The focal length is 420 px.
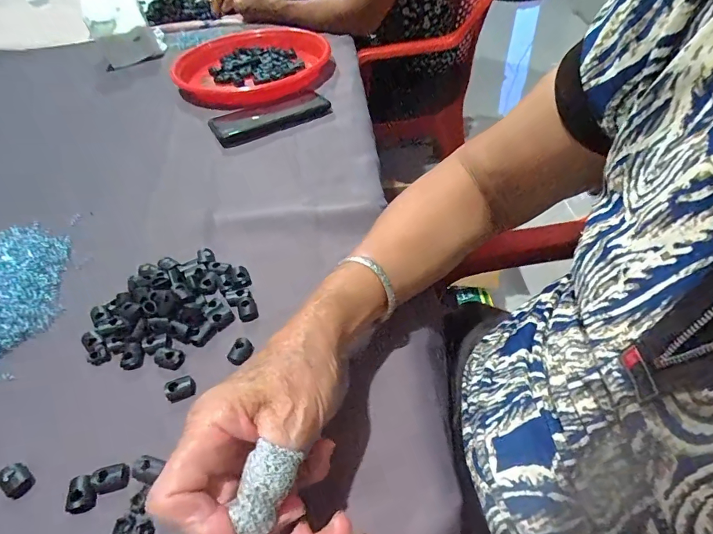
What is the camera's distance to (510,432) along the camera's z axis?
27.6 centimetres

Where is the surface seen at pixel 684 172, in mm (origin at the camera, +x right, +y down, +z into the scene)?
(147, -43, 191)

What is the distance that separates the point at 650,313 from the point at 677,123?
3.59 inches

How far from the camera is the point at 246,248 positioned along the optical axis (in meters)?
0.417

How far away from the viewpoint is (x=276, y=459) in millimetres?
200

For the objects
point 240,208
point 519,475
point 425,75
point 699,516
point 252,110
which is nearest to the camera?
point 699,516

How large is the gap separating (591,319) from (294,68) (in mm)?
624

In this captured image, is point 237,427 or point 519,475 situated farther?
point 519,475

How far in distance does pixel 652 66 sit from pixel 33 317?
483 mm

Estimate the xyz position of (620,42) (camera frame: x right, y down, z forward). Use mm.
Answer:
(144, -123, 232)

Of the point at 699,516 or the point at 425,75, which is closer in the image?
the point at 699,516

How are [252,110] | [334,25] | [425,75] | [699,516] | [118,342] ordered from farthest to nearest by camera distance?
[425,75] > [334,25] > [252,110] > [118,342] > [699,516]

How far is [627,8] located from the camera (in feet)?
0.752

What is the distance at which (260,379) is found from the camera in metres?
0.219

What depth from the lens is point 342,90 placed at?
25.52 inches

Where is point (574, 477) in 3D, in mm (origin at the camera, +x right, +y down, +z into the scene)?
(121, 117, 236)

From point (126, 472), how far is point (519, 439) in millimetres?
256

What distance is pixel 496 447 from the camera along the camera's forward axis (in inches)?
11.16

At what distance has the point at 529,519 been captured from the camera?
0.829 feet

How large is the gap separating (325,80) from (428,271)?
459 millimetres

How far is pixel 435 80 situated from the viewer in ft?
3.027

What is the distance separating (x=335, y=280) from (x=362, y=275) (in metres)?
0.019
